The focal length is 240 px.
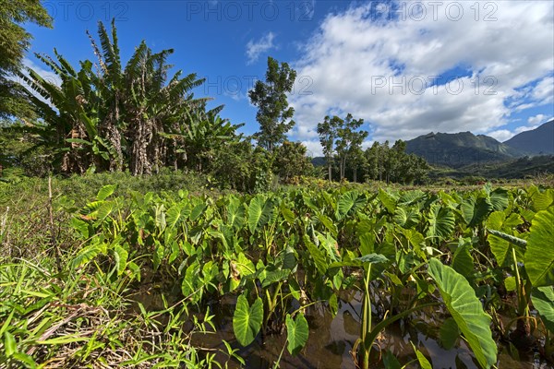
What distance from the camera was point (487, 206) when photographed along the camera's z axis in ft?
6.49

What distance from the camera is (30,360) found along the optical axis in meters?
0.69

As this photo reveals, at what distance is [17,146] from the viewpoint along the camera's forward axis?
1302 cm

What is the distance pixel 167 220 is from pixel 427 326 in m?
2.29

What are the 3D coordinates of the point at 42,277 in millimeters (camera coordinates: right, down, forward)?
(-1197, 473, 1241)

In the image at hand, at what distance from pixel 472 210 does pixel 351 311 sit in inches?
51.9

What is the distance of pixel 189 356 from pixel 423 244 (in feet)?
5.52

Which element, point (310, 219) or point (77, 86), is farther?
point (77, 86)

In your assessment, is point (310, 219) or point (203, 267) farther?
point (310, 219)

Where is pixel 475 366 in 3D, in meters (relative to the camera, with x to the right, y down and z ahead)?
(1.12, 1.04, 1.38)

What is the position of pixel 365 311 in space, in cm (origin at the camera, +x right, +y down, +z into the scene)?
(46, 66, 127)

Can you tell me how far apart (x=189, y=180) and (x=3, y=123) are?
11150 millimetres

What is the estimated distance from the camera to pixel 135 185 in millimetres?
7516

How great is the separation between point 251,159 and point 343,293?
8913 mm

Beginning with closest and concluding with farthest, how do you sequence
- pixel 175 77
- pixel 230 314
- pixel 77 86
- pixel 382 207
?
1. pixel 230 314
2. pixel 382 207
3. pixel 77 86
4. pixel 175 77

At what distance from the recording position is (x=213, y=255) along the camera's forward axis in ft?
8.29

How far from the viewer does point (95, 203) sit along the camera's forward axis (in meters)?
2.36

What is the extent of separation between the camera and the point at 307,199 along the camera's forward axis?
10.4 feet

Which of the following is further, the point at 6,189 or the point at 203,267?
the point at 6,189

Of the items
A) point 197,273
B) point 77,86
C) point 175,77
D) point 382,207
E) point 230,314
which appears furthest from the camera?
point 175,77

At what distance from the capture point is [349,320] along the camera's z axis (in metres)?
1.86

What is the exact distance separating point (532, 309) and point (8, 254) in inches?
148

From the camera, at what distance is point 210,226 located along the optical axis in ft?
8.25
